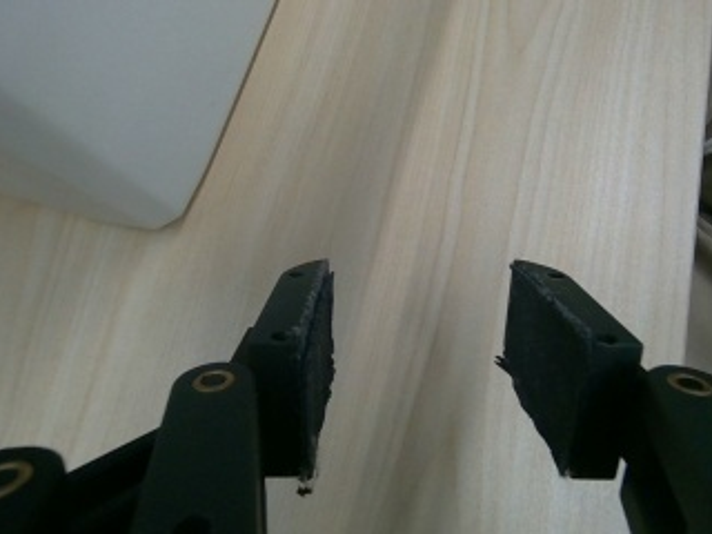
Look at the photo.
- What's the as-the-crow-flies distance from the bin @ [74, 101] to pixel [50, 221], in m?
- 0.096 m or so.
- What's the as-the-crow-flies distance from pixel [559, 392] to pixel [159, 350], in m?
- 0.139 m or so.
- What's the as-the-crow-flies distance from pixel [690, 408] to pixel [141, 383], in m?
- 0.163 m or so.
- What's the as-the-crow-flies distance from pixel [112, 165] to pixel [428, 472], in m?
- 0.129 m or so.
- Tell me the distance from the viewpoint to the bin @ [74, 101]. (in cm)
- Close to 11.1 cm.
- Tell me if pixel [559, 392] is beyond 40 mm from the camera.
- Yep
